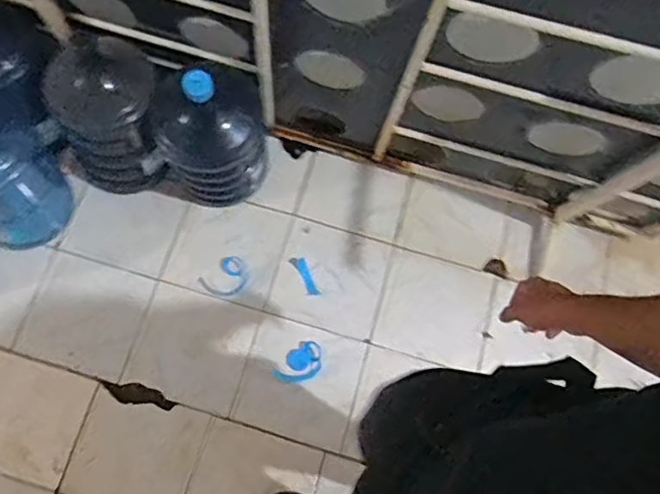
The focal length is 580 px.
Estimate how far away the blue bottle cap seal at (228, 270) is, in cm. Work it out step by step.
Edge pixels: (209, 293), (246, 263)
True span ≈ 13.0 cm
Span in the image = √((246 - 209)² + (293 - 263)²) = 48 px
Distance = focal length × true span / span in the image = 580 × 13.0 / 48 = 157.1 cm
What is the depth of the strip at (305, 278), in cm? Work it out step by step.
Edge pixels: (295, 257), (318, 295)
True span ≈ 12.3 cm
Span in the image = √((318 - 295)² + (295 - 257)²) = 44 px
Distance = focal length × true span / span in the image = 580 × 12.3 / 44 = 162.1 cm
